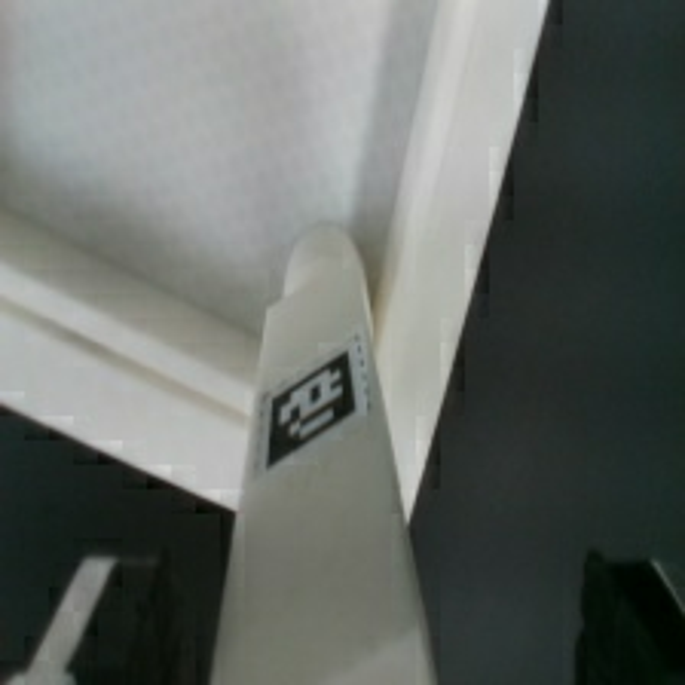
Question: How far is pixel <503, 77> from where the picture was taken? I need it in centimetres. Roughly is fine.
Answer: 16 centimetres

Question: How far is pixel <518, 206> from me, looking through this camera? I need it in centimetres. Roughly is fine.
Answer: 20 centimetres

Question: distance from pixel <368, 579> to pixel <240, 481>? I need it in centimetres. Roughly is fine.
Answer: 12 centimetres

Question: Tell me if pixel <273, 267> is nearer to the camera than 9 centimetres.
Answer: no

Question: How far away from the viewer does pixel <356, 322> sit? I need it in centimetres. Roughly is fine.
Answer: 13 centimetres

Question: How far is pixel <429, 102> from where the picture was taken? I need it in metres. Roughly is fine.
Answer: 0.16 metres

